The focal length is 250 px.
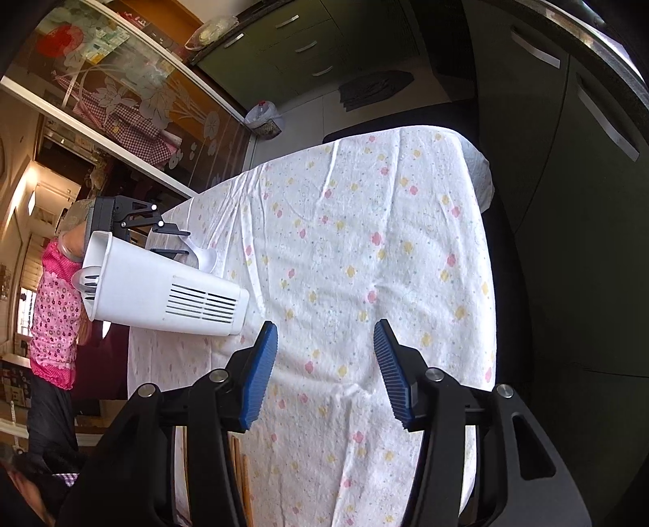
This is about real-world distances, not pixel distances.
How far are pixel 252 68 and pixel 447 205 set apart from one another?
1676mm

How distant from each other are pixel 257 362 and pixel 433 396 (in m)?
0.064

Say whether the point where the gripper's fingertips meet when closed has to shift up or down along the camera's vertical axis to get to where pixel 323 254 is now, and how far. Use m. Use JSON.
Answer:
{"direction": "up", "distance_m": 0.048}

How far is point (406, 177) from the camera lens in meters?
0.209

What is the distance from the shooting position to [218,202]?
1.115 ft

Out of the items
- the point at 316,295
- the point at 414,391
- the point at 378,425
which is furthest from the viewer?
the point at 316,295

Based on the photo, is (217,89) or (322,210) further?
(217,89)

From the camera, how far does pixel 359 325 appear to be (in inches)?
7.56

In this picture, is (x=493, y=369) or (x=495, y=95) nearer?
(x=493, y=369)

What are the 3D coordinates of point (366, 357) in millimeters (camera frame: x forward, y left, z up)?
(182, -35, -70)

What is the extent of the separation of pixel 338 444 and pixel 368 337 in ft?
0.312

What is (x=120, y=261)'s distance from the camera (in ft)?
0.428

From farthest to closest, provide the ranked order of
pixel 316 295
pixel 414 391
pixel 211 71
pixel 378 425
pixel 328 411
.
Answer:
pixel 211 71 > pixel 316 295 > pixel 328 411 > pixel 378 425 > pixel 414 391

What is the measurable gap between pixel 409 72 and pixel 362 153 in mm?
1536

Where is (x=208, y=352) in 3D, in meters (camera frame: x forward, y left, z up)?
(0.263, 0.134, -0.101)

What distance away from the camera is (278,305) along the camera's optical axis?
0.764 ft

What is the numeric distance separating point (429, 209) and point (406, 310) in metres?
0.086

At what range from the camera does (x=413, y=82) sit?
1.126m

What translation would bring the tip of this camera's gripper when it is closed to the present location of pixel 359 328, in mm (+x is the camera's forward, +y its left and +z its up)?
(62, -28, -12)

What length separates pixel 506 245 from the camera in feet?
2.099

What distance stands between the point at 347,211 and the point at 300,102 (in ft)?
5.679

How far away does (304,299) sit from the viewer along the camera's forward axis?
222 mm

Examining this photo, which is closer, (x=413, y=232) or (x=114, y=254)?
(x=114, y=254)

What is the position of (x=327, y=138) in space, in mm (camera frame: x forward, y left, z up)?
(1301, -32, 741)

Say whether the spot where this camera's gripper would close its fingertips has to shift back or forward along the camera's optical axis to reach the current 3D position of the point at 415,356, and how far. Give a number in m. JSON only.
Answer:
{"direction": "back", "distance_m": 0.042}

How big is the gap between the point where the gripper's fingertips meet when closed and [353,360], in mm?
72

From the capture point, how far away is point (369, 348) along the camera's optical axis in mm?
183
